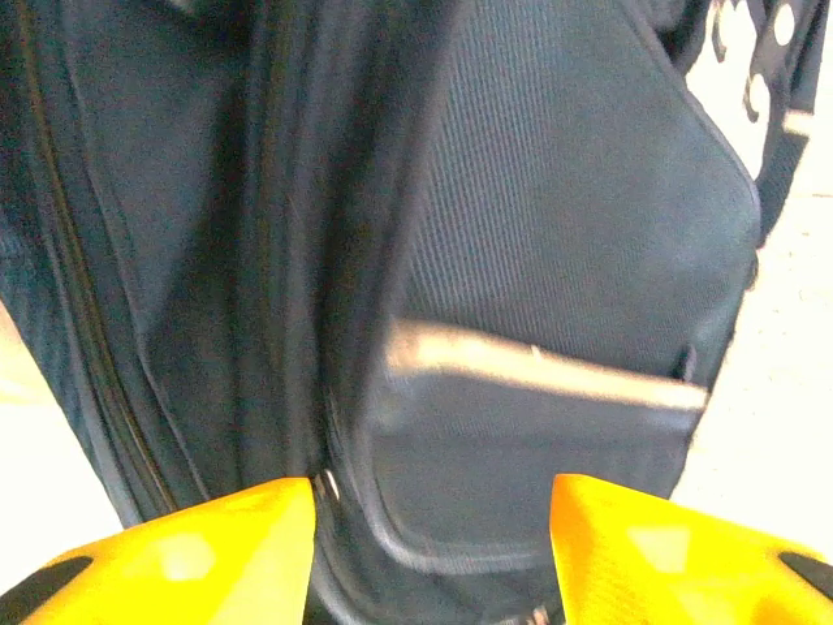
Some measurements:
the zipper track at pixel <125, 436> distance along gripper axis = 3 centimeters
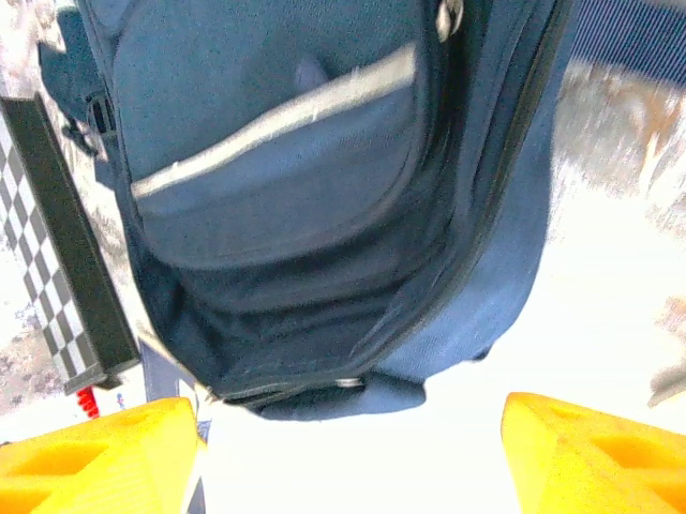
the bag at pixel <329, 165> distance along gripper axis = 11 centimeters
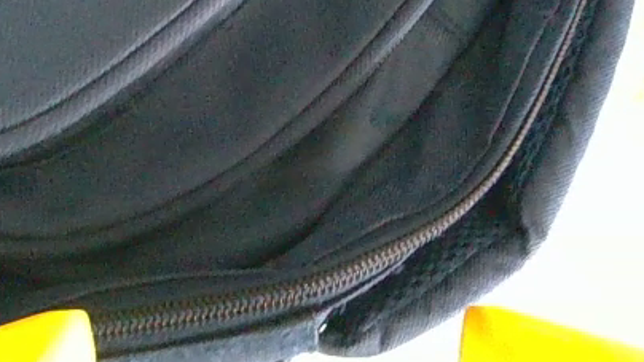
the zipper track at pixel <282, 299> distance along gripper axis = 3 centimeters
